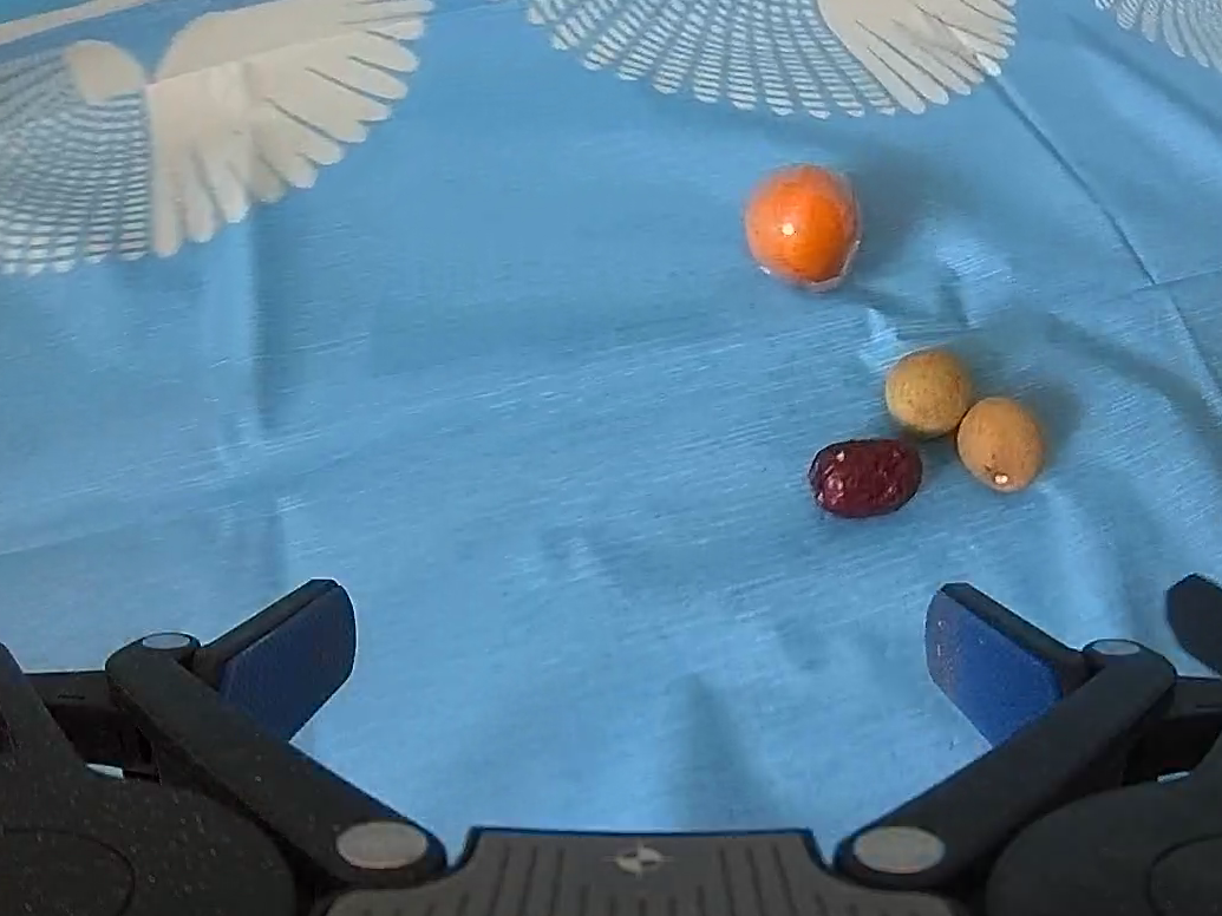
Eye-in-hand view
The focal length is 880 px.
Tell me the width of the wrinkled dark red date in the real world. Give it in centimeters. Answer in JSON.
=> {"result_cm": 2.1}
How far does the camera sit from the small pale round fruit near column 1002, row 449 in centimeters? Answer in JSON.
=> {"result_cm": 23.6}
